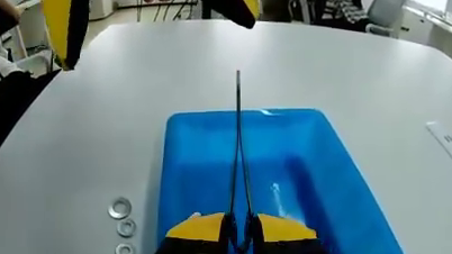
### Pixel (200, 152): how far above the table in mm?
19 millimeters

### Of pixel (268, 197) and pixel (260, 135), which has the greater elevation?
Pixel (260, 135)

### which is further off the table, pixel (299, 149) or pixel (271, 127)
Pixel (271, 127)

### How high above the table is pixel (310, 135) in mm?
35 millimeters

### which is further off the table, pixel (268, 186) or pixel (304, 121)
Pixel (304, 121)

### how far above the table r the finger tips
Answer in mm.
37 millimeters

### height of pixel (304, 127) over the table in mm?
39 millimeters

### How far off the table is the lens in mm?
160 millimeters

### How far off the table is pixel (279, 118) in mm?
47 millimeters

